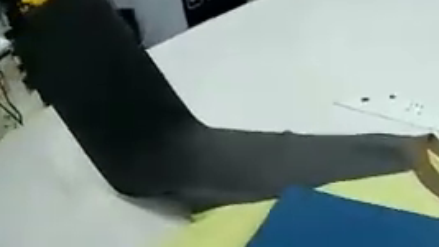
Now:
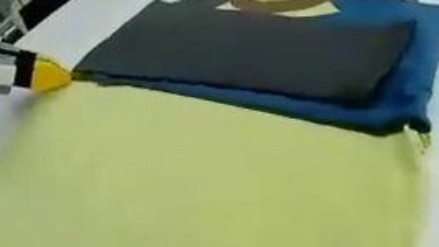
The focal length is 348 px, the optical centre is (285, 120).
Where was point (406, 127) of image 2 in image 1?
out of view
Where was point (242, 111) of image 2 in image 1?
out of view
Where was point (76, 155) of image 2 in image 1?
out of view
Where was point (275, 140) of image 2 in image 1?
out of view
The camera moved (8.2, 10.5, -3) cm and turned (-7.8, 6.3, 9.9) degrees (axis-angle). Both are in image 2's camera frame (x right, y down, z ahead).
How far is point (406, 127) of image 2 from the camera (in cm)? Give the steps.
Same point in image 1: out of view, so can't triangulate
Estimated depth ≈ 18.6 cm
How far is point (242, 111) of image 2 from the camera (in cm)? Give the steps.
Same point in image 1: out of view, so can't triangulate
Estimated depth ≈ 22.6 cm
